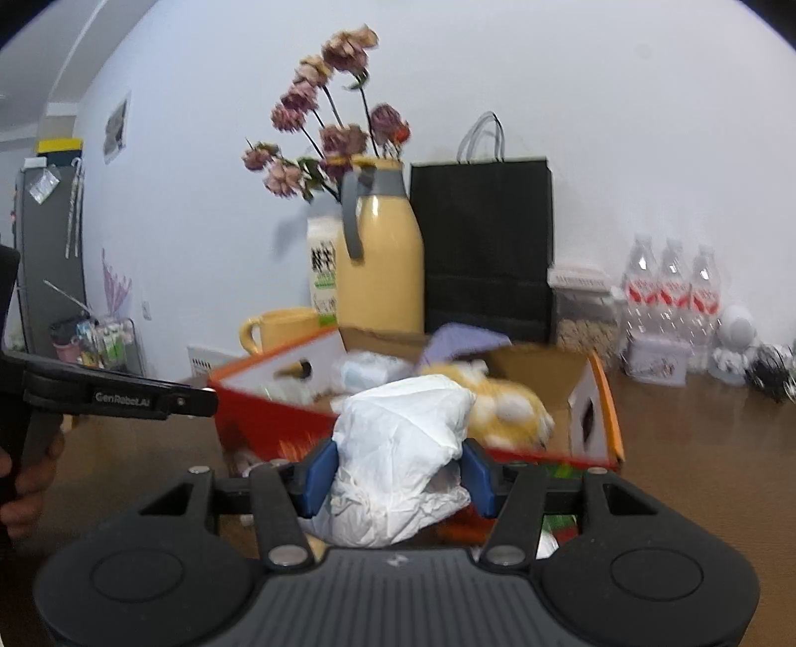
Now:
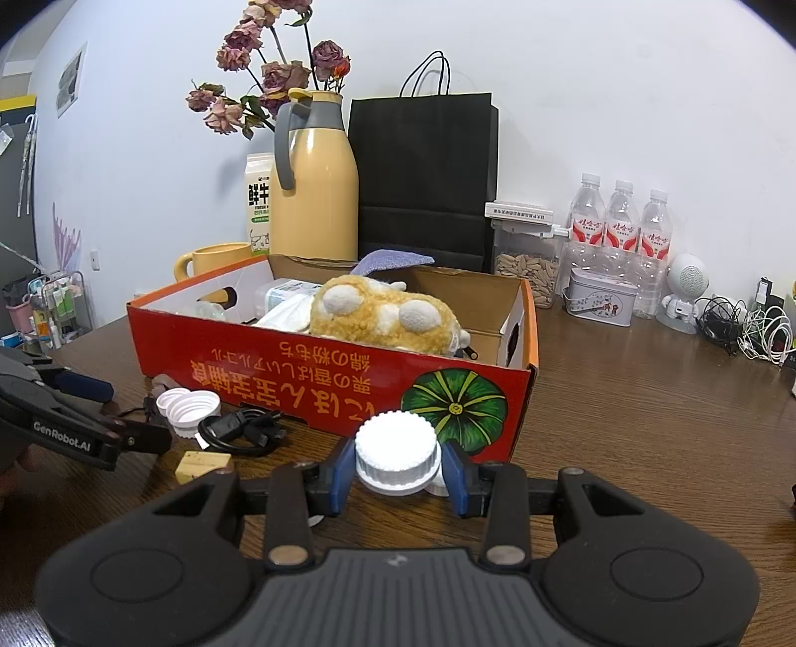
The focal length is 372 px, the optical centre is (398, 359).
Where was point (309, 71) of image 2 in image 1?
[367, 135]
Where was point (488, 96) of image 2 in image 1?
[544, 163]
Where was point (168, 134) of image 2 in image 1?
[222, 190]
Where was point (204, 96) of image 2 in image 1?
[260, 156]
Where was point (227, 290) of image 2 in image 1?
[302, 364]
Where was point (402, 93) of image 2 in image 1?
[458, 157]
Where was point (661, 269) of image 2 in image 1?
[711, 323]
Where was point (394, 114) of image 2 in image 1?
[453, 180]
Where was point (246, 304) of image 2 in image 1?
[321, 376]
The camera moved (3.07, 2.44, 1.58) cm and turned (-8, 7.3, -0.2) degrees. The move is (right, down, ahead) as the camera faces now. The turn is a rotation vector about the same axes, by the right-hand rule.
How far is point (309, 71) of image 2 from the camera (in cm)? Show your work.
In image 1: (367, 135)
Lens distortion: too large to triangulate
Estimated depth ≈ 46.4 cm
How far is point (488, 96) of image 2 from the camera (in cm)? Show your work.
In image 1: (544, 163)
Lens distortion: too large to triangulate
Estimated depth ≈ 43.2 cm
